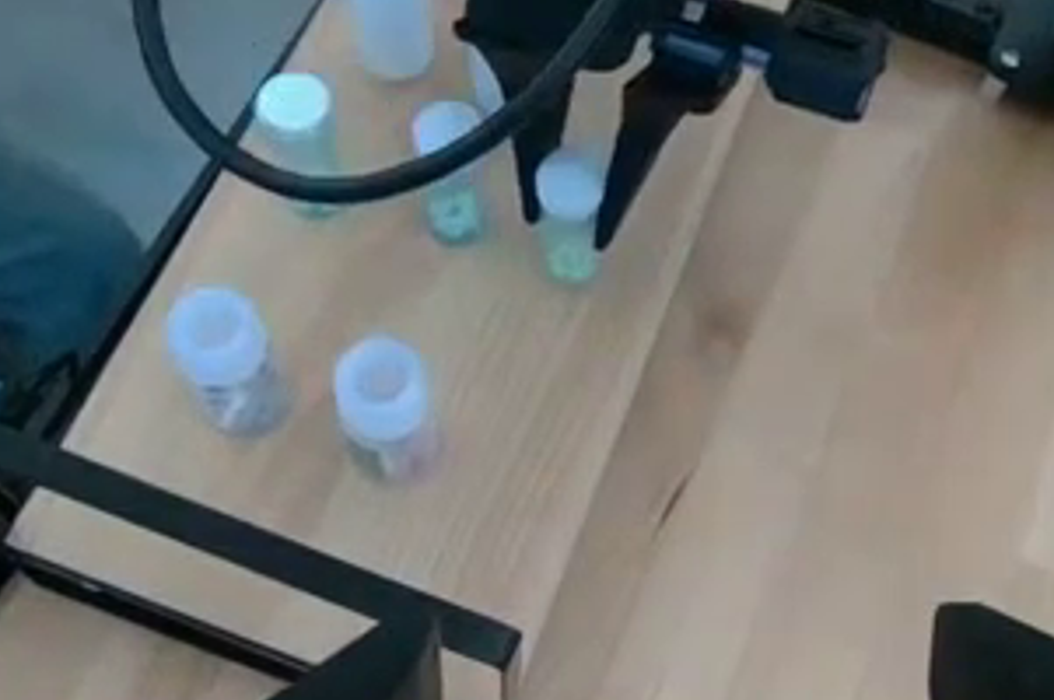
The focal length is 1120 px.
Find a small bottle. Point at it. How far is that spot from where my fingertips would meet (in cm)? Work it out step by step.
Where the fingertips would meet: pixel (704, 665), depth ≈ 10.9 cm
Small bottle: pixel (218, 337), depth ≈ 38.9 cm
Ahead = object depth − fingertip depth = 38.9 − 10.9 = 28.0 cm
Right of the fingertips ≈ -14.2 cm
Down from the fingertips ≈ -6.6 cm
Total distance = √(ahead² + right² + down²) = √(28.0² + (-14.2)² + (-6.6)²) = 32.1 cm
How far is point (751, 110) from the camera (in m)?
0.565
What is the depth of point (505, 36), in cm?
36.2
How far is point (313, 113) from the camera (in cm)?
42.3
